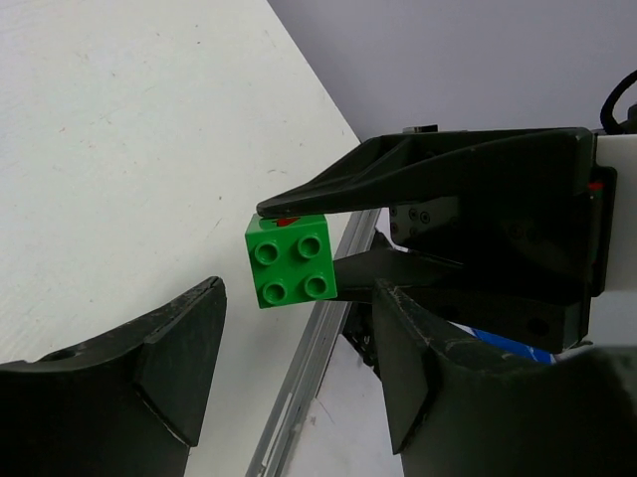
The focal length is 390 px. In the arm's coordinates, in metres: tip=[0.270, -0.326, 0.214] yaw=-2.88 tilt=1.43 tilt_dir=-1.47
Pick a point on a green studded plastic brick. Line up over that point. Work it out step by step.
Green studded plastic brick: at (289, 248)
Spot straight below the gripper: (290, 288)
Offset right in the picture ≈ -0.007 m
Offset up in the picture ≈ 0.013 m
Picture right, in the arm's axes = (cos(yaw), sin(yaw)) = (cos(-2.88), sin(-2.88)) = (-0.966, -0.259)
Picture up, in the arm's axes = (-sin(yaw), cos(yaw)) = (0.259, -0.966)
Move = offset right × picture right + offset up × picture up = -0.007 × (-0.966, -0.259) + 0.013 × (0.259, -0.966) = (0.010, -0.011) m
Goal = tip + move = (0.270, -0.326) + (0.010, -0.011) = (0.280, -0.337) m
Distance to move = √(0.010² + (-0.011)²) = 0.015 m
Lined up already (within 0.02 m)? 0.015 < 0.02, so yes
